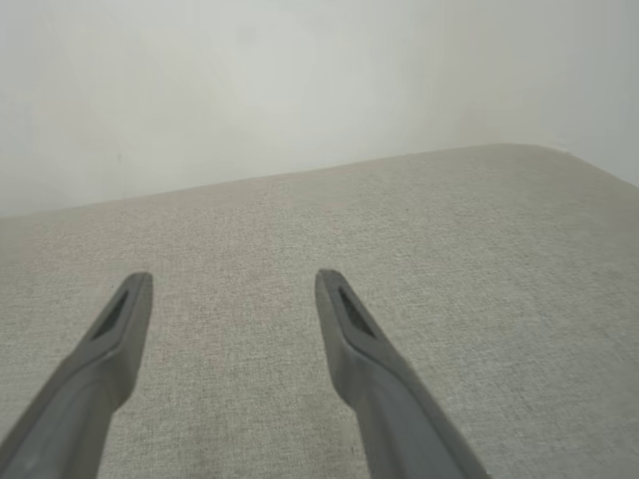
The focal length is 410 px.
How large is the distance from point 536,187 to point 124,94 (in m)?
0.455

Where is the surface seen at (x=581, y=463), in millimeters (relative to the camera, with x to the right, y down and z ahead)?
(100, 87, 164)

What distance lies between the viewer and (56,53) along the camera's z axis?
44.7 centimetres

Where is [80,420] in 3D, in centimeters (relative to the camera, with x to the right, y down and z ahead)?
(-4.0, 3.1, 6.1)

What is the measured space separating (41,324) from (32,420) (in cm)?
20.7

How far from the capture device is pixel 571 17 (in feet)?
1.833

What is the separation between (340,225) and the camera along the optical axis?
1.017 ft

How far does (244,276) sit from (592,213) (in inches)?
10.04

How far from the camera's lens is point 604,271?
26.4 centimetres

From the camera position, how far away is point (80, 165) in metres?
0.509

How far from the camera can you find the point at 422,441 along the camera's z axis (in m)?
0.066

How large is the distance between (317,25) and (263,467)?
48.8 centimetres

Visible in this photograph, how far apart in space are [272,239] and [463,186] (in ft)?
0.573

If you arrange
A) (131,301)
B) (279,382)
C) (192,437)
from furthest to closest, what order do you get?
(279,382) > (192,437) > (131,301)

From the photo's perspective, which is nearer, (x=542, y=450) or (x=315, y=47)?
(x=542, y=450)

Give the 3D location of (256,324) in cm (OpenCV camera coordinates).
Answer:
(-3.5, 4.8, 22.2)

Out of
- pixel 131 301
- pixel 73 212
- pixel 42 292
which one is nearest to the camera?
pixel 131 301

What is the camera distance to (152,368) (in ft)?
0.642

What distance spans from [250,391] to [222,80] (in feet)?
1.402

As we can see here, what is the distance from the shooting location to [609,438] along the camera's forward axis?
172mm

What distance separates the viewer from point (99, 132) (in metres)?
0.497

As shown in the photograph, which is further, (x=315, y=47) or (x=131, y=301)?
(x=315, y=47)

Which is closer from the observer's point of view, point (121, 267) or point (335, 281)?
point (335, 281)
